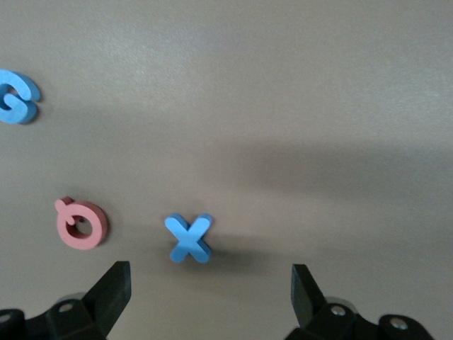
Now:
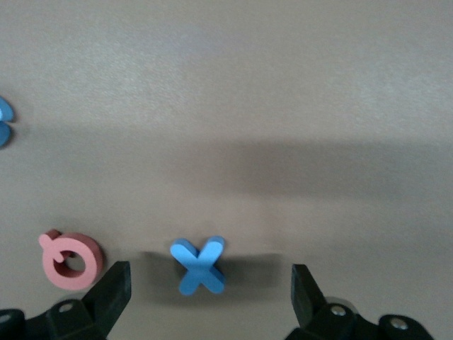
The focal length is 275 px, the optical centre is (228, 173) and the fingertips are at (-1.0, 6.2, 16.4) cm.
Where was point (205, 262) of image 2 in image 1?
[194, 235]
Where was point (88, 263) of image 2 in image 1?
[95, 228]
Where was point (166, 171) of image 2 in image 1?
[166, 154]
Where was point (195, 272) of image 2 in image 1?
[185, 243]
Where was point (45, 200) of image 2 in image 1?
[62, 170]
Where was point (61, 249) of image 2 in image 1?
[73, 214]
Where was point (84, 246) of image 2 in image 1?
[92, 212]
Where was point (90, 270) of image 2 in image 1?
[96, 234]
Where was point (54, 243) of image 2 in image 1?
[67, 208]
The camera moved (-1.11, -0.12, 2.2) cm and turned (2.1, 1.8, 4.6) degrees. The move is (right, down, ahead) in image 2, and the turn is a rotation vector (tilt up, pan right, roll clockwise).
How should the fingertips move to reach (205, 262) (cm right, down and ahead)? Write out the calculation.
In image 1: (194, 235)
Lens distortion: small
Corrected for the turn = (194, 235) rotated by (-2.1, -1.8, -4.6) degrees = (190, 249)
Disparity in x = 190 − 205 = -15 px
Pixels from centre = 190 − 228 = -38 px
Depth = (focal length × move right − pixels from centre × move ahead) / disparity = (275 × (-1.11) − (-38) × 2.2) / (-15) = (-305.25 − (-83.6)) / (-15) = -221.65 / (-15) = 14.8 cm
Right of the camera = (x − centre x) × depth / focal length = (205 − 228) × 14.8 / 275 = -1.2 cm
Down from the camera = (y − centre y) × depth / focal length = (262 − 173) × 14.8 / 275 = 4.8 cm
Offset = (right, down, depth) − fingertips = (-1.2, 4.8, 14.8) − (-1.0, 6.2, 16.4) = (-0.2, -1.4, -1.6) cm
If I closed now, would that point be between the fingertips? maybe
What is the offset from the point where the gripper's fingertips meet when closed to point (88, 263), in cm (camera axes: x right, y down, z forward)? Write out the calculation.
In image 1: (95, 228)
Lens distortion: small, but the parallax is too slight for a reliable depth
Depth by eye ≈ 15.4 cm
Right of the camera = (x − centre x) × depth / focal length = (88 − 228) × 15.4 / 275 = -7.8 cm
Down from the camera = (y − centre y) × depth / focal length = (263 − 173) × 15.4 / 275 = 5.0 cm
Offset = (right, down, depth) − fingertips = (-7.8, 5.0, 15.4) − (-1.0, 6.2, 16.4) = (-6.8, -1.2, -1.0) cm
If I closed now, would that point be between the fingertips? no
